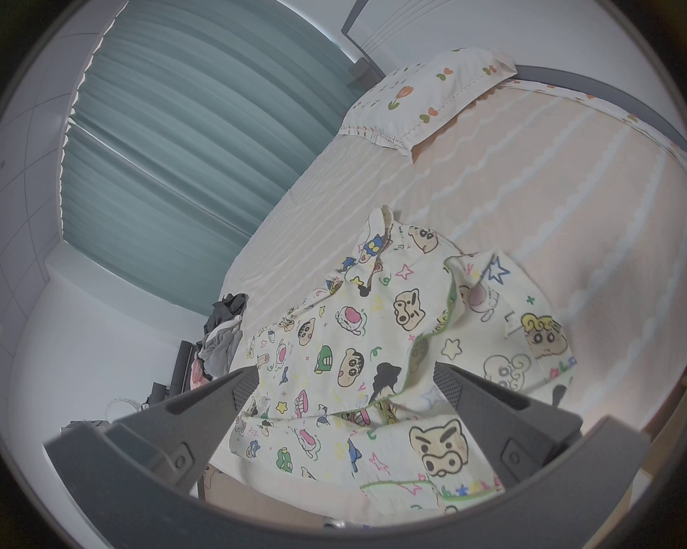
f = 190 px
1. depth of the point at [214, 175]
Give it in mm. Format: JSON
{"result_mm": 1221}
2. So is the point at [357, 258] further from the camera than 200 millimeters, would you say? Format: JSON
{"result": true}
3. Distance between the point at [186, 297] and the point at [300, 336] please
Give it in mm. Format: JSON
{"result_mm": 2548}
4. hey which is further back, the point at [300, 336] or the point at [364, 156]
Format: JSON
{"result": "point at [364, 156]"}
